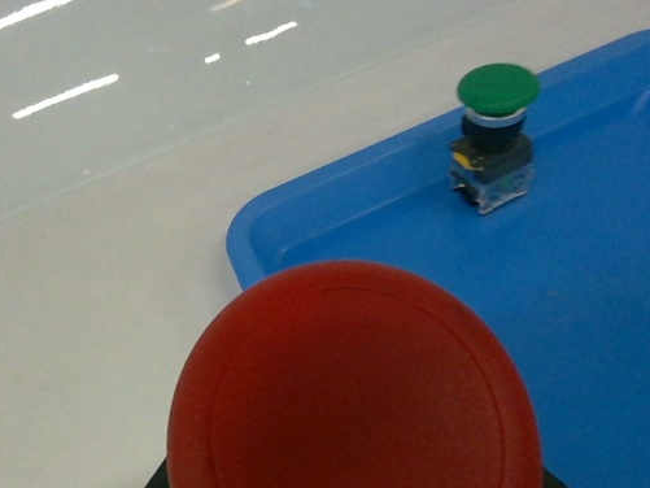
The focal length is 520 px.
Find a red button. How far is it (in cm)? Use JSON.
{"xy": [349, 404], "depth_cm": 6.5}
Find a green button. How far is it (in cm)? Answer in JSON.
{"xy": [493, 88], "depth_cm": 25.7}
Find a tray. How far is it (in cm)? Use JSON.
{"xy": [571, 270], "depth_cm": 26.7}
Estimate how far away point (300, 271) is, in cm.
7.5
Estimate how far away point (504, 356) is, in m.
0.069
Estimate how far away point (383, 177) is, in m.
0.317
